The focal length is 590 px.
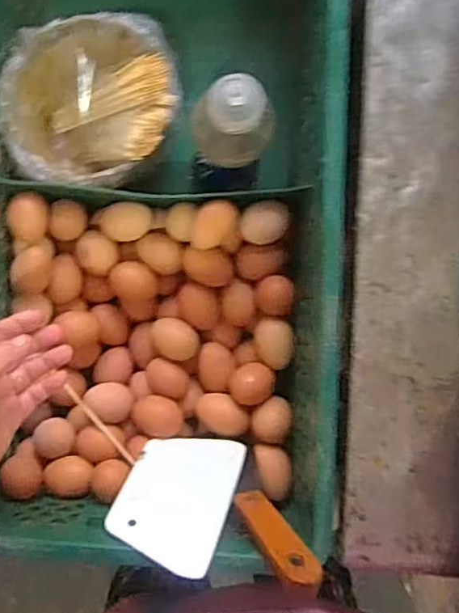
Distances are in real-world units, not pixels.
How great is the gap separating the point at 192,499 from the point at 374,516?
0.15 meters

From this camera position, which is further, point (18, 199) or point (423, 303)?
point (18, 199)

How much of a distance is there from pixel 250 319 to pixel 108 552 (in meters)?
0.26

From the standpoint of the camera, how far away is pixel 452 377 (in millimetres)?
485

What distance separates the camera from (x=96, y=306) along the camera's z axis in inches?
25.09

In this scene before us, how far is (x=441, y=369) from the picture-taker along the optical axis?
0.48 meters

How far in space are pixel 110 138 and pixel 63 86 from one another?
0.08 meters

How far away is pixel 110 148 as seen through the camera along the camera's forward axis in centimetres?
58.6

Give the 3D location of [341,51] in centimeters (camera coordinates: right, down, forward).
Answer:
(9.3, -21.6, 50.4)

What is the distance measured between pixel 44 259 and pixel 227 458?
263 millimetres

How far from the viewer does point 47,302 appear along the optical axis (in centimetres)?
59.6

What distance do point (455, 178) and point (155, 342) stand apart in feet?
1.03

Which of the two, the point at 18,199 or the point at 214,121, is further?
the point at 18,199

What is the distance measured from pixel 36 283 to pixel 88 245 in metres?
0.07

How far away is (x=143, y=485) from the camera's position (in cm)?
54.2

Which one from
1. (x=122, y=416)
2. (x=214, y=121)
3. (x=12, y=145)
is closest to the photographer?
(x=214, y=121)

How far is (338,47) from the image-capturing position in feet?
1.65

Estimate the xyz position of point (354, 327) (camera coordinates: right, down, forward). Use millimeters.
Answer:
(99, 16, 491)

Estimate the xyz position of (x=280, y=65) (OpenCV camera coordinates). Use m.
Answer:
(0.059, -0.284, 0.696)

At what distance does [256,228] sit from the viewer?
1.917 feet

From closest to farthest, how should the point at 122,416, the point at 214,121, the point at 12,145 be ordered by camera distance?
the point at 214,121 → the point at 12,145 → the point at 122,416

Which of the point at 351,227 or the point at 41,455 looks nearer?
the point at 351,227

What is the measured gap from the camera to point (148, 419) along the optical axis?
0.60 meters
